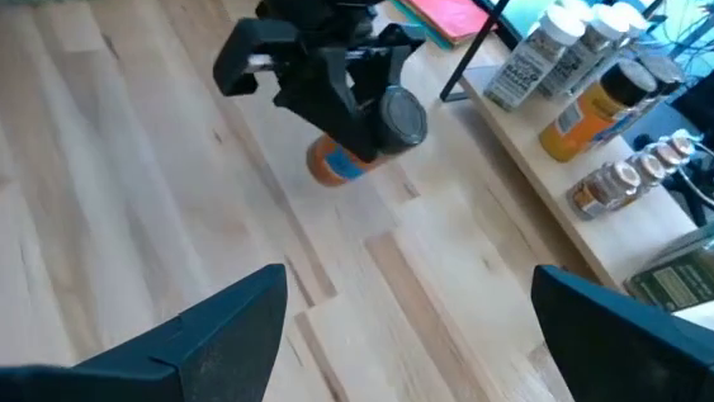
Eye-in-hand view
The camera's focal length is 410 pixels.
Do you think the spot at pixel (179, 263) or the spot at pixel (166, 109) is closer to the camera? The spot at pixel (179, 263)
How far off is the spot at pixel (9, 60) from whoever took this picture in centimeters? 35.3 cm
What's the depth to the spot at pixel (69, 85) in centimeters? 35.7 cm
